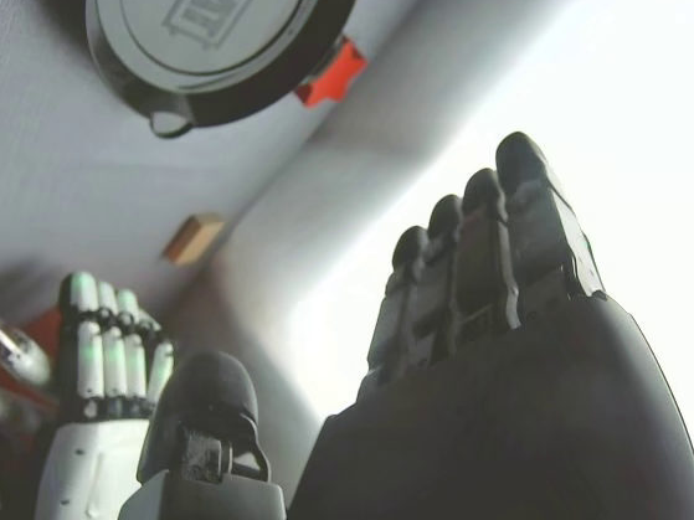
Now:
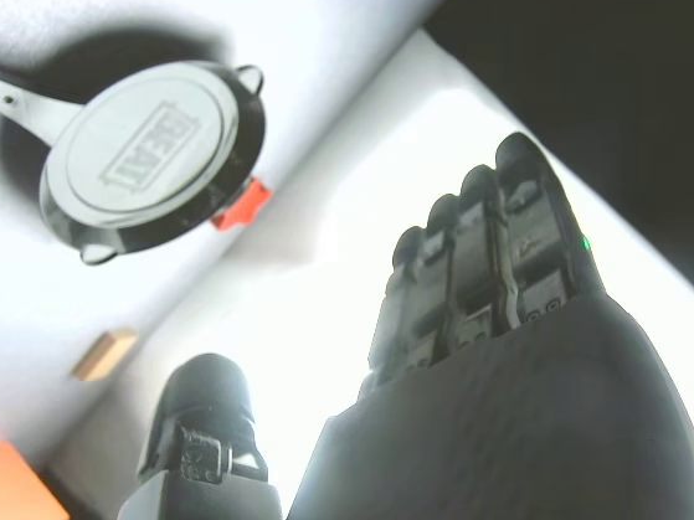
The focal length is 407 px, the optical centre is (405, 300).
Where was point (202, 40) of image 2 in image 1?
out of view
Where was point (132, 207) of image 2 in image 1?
[205, 69]
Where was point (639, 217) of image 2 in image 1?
out of view
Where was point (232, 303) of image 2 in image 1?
[318, 195]
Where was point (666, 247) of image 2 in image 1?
out of view
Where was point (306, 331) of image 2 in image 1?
[393, 234]
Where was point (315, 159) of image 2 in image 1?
[422, 17]
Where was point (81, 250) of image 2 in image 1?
[150, 118]
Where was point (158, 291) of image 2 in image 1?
[242, 175]
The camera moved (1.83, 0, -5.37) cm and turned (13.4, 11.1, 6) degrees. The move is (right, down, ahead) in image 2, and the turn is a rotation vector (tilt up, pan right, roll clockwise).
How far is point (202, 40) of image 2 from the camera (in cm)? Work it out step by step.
Same point in image 1: out of view, so can't triangulate
Depth ~ 24.8 cm
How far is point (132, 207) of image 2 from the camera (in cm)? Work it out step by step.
Same point in image 1: (205, 69)
Lens distortion: small
With the camera's turn undone = (205, 69) rotated by (-13.4, -11.1, -6) degrees = (102, 188)
Shift in x = 102 - 132 = -30 px
Pixels from centre = 102 - 405 = -303 px
Depth = (focal length * move right - pixels from centre * move ahead) / shift = (407 * 1.83 - (-303) * (-5.37)) / (-30) = (744.81 - 1627.11) / (-30) = -882.3 / (-30) = 29.4 cm
